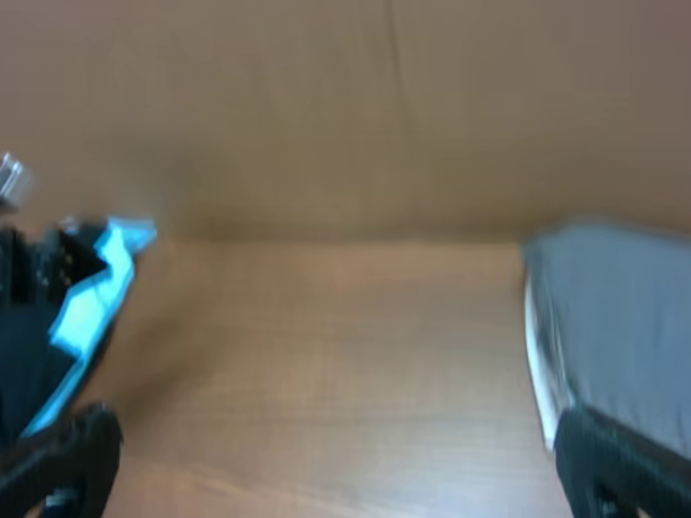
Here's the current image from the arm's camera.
**Question:** The spot at <197, 488> vs the spot at <439, 236>, which is nearer the lens?
**Answer:** The spot at <197, 488>

**Question:** I need the depth offset of the spot at <225, 121> relative to the spot at <367, 55>, please.
**Answer:** 107 mm

**Question:** How far into the scene is the spot at <193, 394>, counting from the camera?
**Answer:** 658 mm

